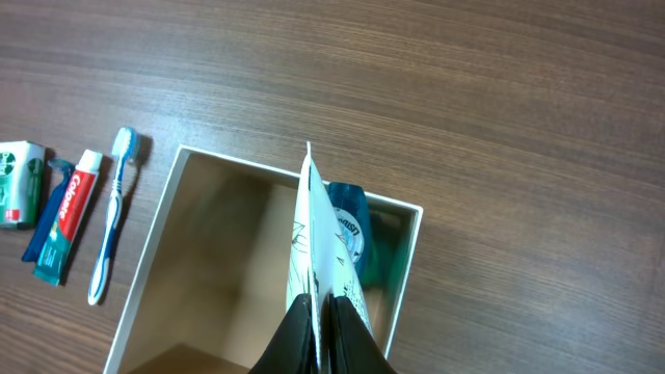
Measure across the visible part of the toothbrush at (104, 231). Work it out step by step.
True span ≈ 18.2 cm
Opposite edges: (88, 301), (130, 128)
Span in the image = sqrt((130 - 88)^2 + (301 - 128)^2) = 178 px
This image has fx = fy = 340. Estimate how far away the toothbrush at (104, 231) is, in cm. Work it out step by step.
Distance from the camera = focal length * true span / span in the image = 340 * 18.2 / 178 = 34.8 cm
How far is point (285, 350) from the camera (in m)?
0.062
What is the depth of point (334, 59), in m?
0.361
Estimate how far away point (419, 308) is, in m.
0.317
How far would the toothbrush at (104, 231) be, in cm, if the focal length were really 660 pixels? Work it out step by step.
Distance from the camera = focal length * true span / span in the image = 660 * 18.2 / 178 = 67.5 cm
